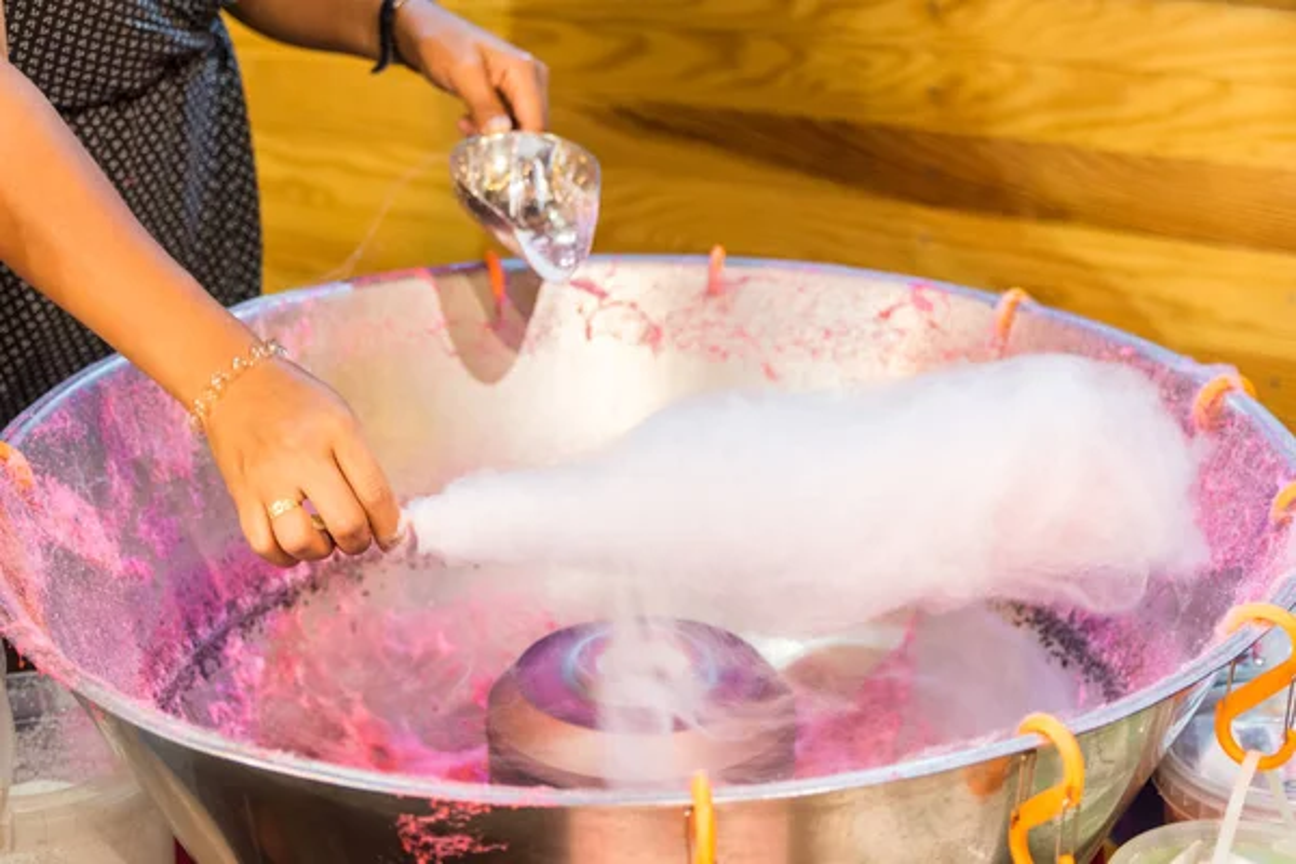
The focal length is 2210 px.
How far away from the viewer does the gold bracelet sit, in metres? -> 1.05 meters
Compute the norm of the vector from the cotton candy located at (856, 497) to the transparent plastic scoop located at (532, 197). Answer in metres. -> 0.28 meters
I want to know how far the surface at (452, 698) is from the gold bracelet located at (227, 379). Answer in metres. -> 0.31 meters
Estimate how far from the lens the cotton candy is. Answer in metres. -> 1.26 meters
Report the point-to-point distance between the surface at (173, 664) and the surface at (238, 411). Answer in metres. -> 0.29 meters
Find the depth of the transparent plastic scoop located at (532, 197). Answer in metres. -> 1.37 meters
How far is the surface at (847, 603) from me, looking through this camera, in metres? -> 1.26 meters
